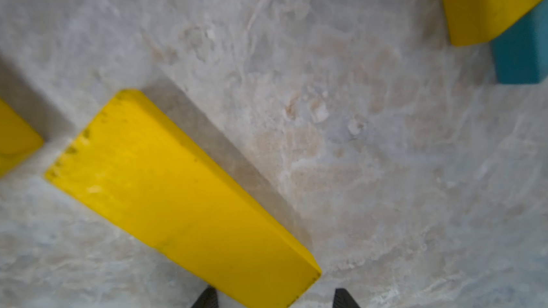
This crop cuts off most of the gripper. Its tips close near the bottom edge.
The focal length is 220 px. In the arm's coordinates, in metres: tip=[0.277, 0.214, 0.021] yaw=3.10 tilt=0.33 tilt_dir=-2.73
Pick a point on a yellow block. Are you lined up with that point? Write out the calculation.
Yellow block: at (484, 7)
Spot straight below the gripper: (279, 300)
Error right in the image ≈ 0.068 m
Error up in the image ≈ 0.105 m
Image right, in the arm's axes = (cos(yaw), sin(yaw)) = (cos(3.10), sin(3.10)) = (-0.999, 0.042)
Image up, in the arm's axes = (-sin(yaw), cos(yaw)) = (-0.042, -0.999)
Move = error right × image right + error up × image up = 0.068 × (-0.999, 0.042) + 0.105 × (-0.042, -0.999) = (-0.072, -0.102) m
Target = tip + move = (0.277, 0.214) + (-0.072, -0.102) = (0.205, 0.112) m
Distance to move = √((-0.072)² + (-0.102)²) = 0.125 m
Lined up (within 0.02 m)? 0.125 ≥ 0.02, so no
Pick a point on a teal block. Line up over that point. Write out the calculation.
Teal block: at (531, 48)
Spot straight below the gripper: (279, 300)
Error right in the image ≈ 0.099 m
Error up in the image ≈ 0.095 m
Image right, in the arm's axes = (cos(yaw), sin(yaw)) = (cos(3.10), sin(3.10)) = (-0.999, 0.042)
Image up, in the arm's axes = (-sin(yaw), cos(yaw)) = (-0.042, -0.999)
Move = error right × image right + error up × image up = 0.099 × (-0.999, 0.042) + 0.095 × (-0.042, -0.999) = (-0.103, -0.091) m
Target = tip + move = (0.277, 0.214) + (-0.103, -0.091) = (0.174, 0.123) m
Distance to move = √((-0.103)² + (-0.091)²) = 0.137 m
Lined up before the move (within 0.02 m)? 0.137 ≥ 0.02, so no
